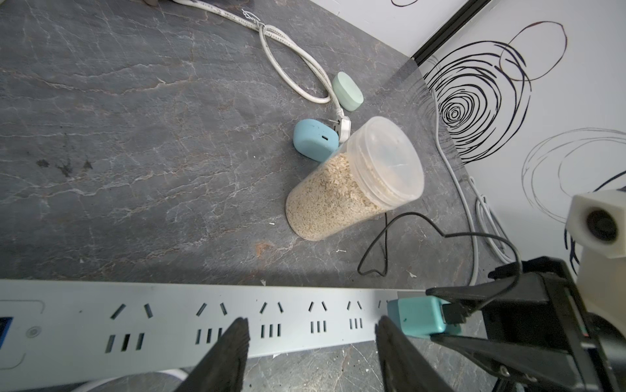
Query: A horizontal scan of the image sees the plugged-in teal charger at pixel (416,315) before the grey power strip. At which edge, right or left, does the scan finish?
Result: Left.
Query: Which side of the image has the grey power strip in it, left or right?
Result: Left.
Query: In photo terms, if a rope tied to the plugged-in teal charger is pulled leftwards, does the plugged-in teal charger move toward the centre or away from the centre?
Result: Toward the centre.
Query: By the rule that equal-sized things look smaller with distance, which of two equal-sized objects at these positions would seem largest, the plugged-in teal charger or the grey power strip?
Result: The grey power strip.
